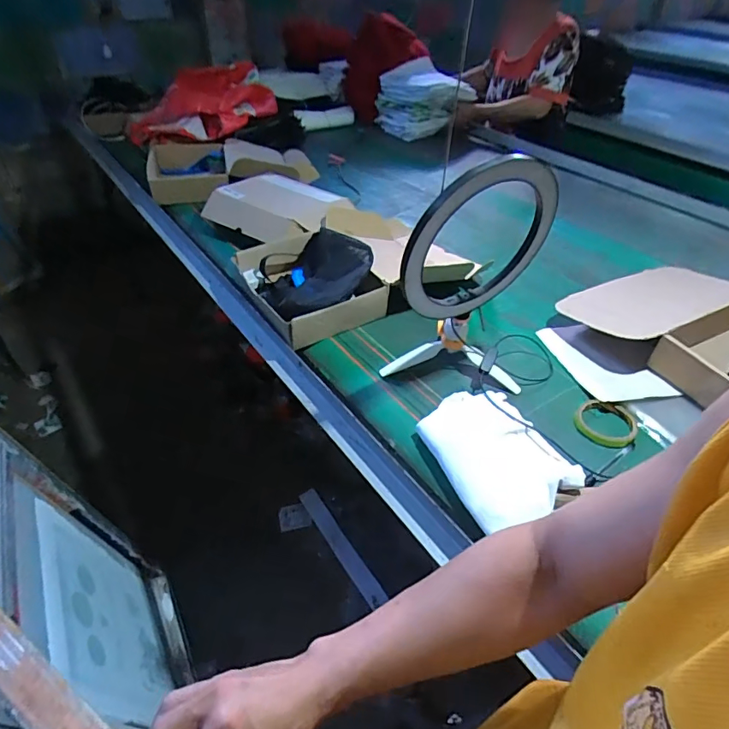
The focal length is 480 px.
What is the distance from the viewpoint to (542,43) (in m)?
1.958

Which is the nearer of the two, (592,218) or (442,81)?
(592,218)

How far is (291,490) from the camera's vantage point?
160.6 centimetres

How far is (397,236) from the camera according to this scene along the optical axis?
1186mm

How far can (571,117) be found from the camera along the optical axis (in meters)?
1.933

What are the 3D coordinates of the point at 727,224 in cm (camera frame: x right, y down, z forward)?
(99.5, -38.3, 131.1)

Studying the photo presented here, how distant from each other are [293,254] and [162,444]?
94.3 cm

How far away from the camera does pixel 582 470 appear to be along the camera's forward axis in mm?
659

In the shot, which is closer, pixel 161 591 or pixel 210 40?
pixel 161 591

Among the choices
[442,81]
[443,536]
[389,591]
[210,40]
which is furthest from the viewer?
[210,40]

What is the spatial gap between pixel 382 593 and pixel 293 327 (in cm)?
92.9

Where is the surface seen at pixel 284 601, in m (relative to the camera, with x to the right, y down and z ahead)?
(-0.232, 0.688, 1.386)

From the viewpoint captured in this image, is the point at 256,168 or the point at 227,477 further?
the point at 227,477

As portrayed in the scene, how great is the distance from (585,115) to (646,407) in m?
1.742

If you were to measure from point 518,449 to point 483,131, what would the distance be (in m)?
1.435

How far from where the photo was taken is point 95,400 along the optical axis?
1.727 metres

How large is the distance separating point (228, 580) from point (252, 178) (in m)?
1.120

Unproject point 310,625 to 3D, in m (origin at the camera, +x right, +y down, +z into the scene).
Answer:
(-0.152, 0.729, 1.340)

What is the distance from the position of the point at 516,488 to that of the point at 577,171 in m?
1.153

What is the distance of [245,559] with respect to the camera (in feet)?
4.804

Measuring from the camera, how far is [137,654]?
1011 millimetres

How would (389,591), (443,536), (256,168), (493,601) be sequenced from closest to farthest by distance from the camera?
1. (493,601)
2. (443,536)
3. (256,168)
4. (389,591)

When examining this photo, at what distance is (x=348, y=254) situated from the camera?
38.36 inches
